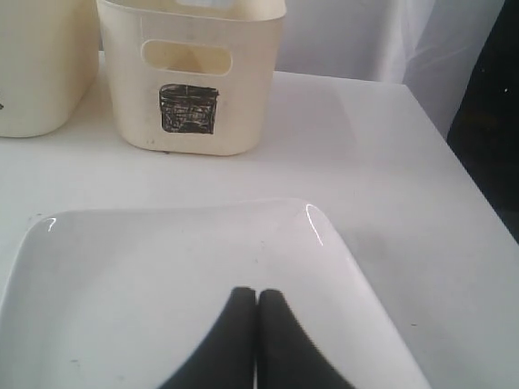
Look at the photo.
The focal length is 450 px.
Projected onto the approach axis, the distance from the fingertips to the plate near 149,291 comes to 19.2 centimeters.
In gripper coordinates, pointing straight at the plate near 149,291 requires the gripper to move down.
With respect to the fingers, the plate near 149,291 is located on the left.
